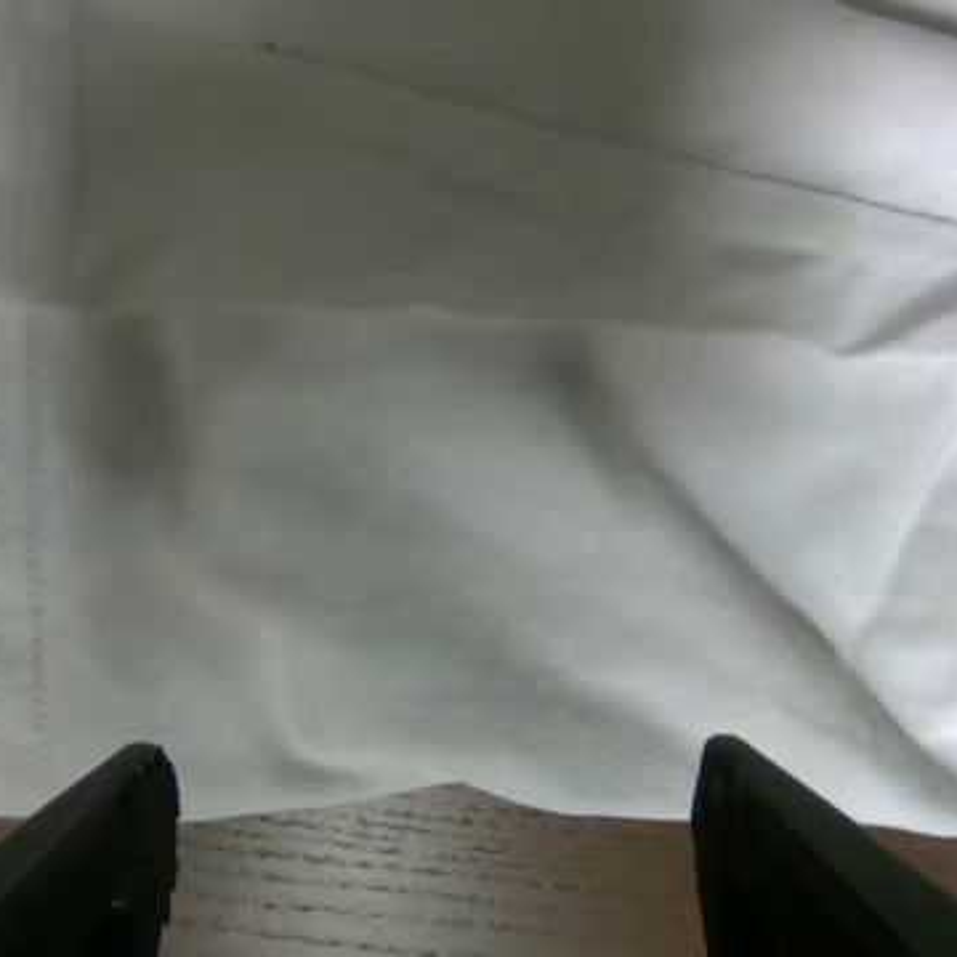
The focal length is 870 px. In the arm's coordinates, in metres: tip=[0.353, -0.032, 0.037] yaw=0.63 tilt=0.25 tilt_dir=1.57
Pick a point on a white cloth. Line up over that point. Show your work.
White cloth: at (535, 386)
Going straight down, the gripper lands at: (368, 613)
Offset right in the picture ≈ 0.027 m
Offset up in the picture ≈ 0.036 m
Picture right, in the arm's axes = (cos(yaw), sin(yaw)) = (cos(0.63), sin(0.63)) = (0.808, 0.589)
Picture up, in the arm's axes = (-sin(yaw), cos(yaw)) = (-0.589, 0.808)
Move = offset right × picture right + offset up × picture up = 0.027 × (0.808, 0.589) + 0.036 × (-0.589, 0.808) = (0.001, 0.045) m
New position = tip + move = (0.353, -0.032) + (0.001, 0.045) = (0.354, 0.013) m
Distance to move = √(0.001² + 0.045²) = 0.045 m
Already lined up (within 0.02 m)? 0.045 ≥ 0.02, so no
